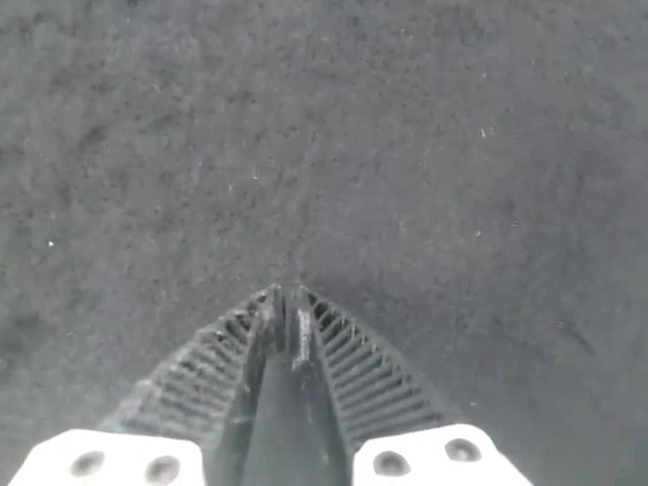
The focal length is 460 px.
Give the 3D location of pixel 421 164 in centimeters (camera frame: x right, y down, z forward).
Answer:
(3.0, -2.7, 15.5)

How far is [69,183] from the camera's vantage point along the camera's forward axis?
0.464 feet

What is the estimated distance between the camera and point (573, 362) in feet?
0.510

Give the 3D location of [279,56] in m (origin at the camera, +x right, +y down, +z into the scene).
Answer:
(-0.018, -0.063, 0.153)

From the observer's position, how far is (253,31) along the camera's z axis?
15.3 cm

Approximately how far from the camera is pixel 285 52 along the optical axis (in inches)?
6.03

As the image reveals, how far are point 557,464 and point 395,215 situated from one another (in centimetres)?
9.9

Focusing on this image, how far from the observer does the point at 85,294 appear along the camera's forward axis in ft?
0.458

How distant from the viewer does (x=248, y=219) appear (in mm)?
147

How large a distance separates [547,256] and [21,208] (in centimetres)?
17.0

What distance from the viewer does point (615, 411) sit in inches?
6.13

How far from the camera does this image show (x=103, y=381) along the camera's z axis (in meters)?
0.138

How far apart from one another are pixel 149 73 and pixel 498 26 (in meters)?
0.121

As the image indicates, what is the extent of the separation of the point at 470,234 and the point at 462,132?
36 mm

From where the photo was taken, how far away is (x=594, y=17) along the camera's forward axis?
0.168 metres

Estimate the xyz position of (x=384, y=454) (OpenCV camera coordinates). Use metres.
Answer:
(0.009, 0.036, 0.078)

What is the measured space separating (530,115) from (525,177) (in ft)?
0.073

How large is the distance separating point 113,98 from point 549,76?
0.148m
